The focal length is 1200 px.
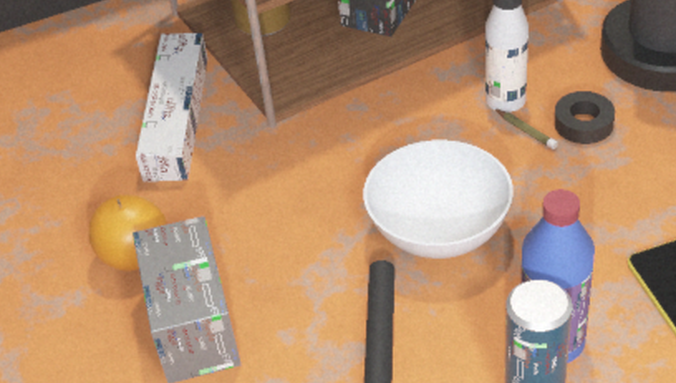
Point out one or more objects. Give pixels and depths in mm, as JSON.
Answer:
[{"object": "box", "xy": [184, 300], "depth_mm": 1058}]

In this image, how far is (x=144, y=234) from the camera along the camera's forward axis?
111.9 cm

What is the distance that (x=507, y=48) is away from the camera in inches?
49.24

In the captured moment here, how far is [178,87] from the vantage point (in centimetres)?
132.6

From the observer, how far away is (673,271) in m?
1.118

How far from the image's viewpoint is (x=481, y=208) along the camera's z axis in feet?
3.921

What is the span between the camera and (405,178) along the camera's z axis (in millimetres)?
1213

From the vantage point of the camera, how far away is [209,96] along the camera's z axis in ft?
4.493

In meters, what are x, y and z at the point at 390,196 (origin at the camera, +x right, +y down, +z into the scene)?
(0.052, 0.005, 1.203)

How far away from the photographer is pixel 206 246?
1102 mm

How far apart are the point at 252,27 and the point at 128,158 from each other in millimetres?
203

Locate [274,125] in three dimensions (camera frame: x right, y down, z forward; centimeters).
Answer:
(-6.8, -7.1, 132.3)
